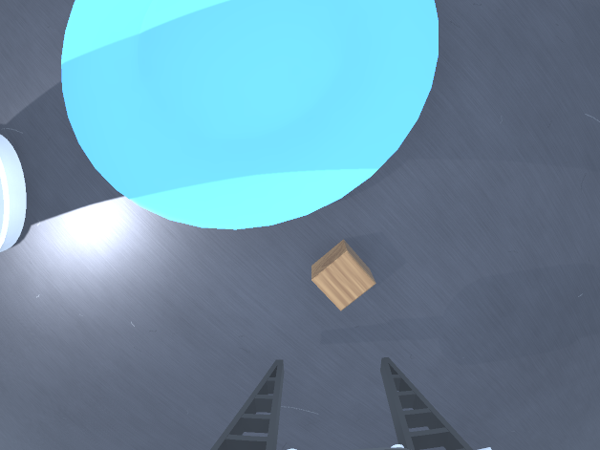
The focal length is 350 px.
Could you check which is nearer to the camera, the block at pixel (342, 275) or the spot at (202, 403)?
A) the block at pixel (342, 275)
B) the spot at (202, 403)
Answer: A) the block at pixel (342, 275)
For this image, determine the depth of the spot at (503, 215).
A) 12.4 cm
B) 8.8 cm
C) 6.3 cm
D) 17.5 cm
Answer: D) 17.5 cm
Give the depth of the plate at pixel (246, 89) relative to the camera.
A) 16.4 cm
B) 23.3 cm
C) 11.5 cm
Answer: A) 16.4 cm
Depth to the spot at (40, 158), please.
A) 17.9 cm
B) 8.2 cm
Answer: A) 17.9 cm
